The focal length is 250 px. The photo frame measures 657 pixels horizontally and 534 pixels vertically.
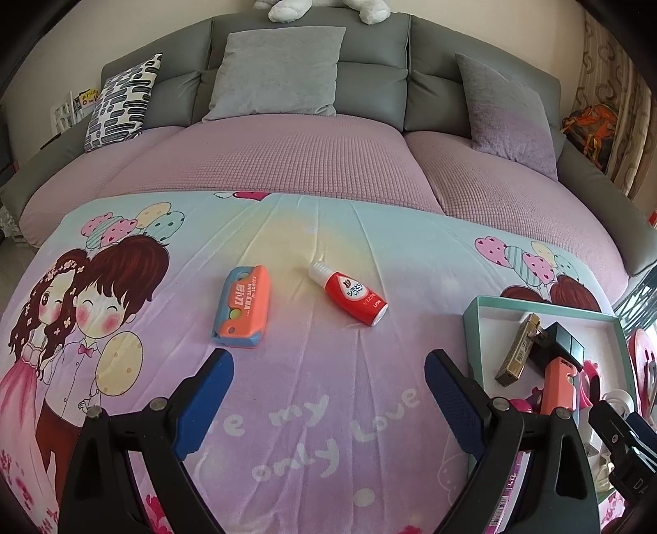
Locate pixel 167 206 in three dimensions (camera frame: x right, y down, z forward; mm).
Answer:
(-227, -108, 295)

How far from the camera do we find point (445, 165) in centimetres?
48.3

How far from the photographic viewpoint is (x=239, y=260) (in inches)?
9.34

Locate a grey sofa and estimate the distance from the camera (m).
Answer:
[370, 78], 0.619 m

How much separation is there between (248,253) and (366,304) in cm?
12.7

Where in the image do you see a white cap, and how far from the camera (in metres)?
(319, 272), 0.220 metres

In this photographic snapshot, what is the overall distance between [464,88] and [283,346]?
907 millimetres

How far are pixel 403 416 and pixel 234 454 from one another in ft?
0.397

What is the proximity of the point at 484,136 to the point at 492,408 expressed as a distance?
0.778 metres

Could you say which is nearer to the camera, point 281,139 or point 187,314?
point 187,314

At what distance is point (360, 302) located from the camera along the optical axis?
0.650ft

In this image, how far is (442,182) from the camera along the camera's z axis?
0.445 metres

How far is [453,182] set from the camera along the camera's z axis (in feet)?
1.414

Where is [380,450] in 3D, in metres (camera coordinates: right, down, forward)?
(0.036, 0.114, 0.142)

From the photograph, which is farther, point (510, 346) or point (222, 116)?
point (222, 116)

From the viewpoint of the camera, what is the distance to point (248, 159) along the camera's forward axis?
0.399 metres

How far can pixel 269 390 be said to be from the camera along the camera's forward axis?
0.546 feet

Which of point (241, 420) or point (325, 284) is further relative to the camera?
point (325, 284)

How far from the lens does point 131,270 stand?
0.217 meters
